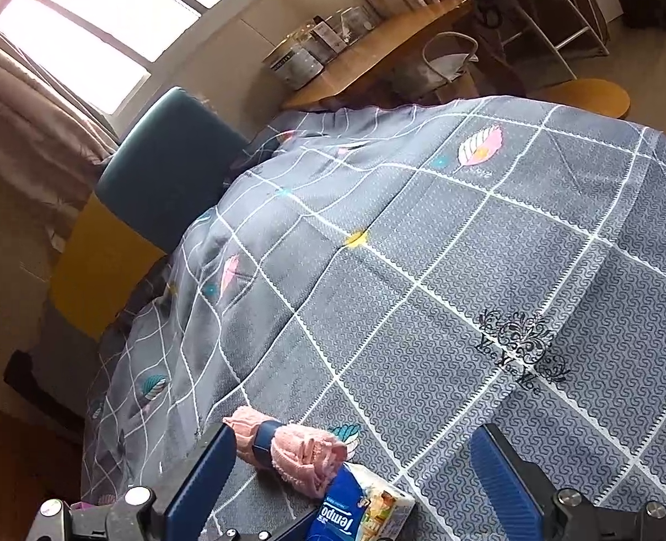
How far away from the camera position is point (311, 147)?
2.067 feet

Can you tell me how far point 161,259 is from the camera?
876 mm

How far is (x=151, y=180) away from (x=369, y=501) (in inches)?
36.47

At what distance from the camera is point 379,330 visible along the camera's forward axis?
27.9 cm

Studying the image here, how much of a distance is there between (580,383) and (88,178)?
1.237 m

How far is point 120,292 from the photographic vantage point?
34.34 inches

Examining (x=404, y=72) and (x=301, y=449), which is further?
(x=404, y=72)

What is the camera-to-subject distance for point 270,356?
1.184ft

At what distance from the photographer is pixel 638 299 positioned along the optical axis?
14.6 cm

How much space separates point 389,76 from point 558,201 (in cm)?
69.6

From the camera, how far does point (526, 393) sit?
0.169m

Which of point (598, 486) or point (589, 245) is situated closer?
point (598, 486)

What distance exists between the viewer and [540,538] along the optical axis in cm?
4.8

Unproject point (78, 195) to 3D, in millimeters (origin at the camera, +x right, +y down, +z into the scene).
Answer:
(-850, -298, 885)

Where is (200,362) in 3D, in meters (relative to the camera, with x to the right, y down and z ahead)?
(-0.201, 0.131, 0.469)

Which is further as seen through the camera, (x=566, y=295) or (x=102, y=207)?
(x=102, y=207)

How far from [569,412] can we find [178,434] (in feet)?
1.559

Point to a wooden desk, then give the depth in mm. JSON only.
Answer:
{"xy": [381, 56], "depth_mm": 684}

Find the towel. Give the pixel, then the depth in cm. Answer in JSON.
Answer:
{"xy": [305, 453], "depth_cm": 21.3}
